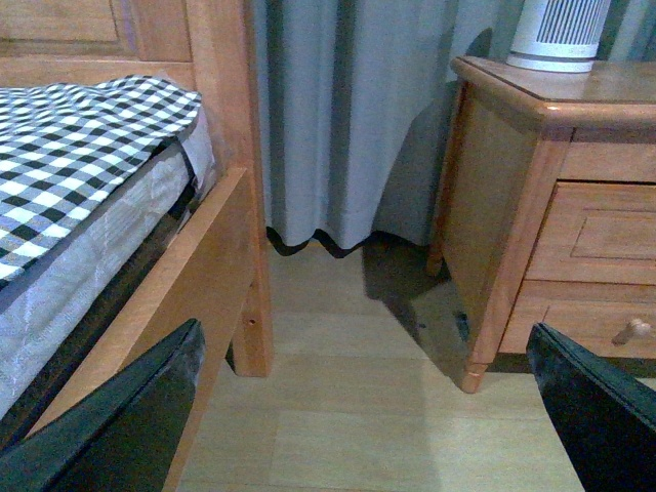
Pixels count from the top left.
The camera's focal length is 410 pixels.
Operator: Pixel (73,191) is it farther from camera than the floor @ (349,339)?
Robot: no
Operator: The checked mattress @ (72,144) is it farther from camera than pixel (357,341)?
Robot: no
Operator: Pixel (113,309) is it farther from camera than pixel (182,339)?
Robot: yes
Operator: Pixel (285,264) is it farther from camera than pixel (89,153)?
Robot: yes
Operator: Find the distance between pixel (634,285) and the camera. In millimetres, please. Reply in plain English.
Robot: It's roughly 540 millimetres from the lens.
Operator: Can you estimate how far the checked mattress @ (72,144) is from the floor @ (349,339)? In millimetres, please. Reply in plain English.
Robot: Roughly 610 millimetres in a straight line.
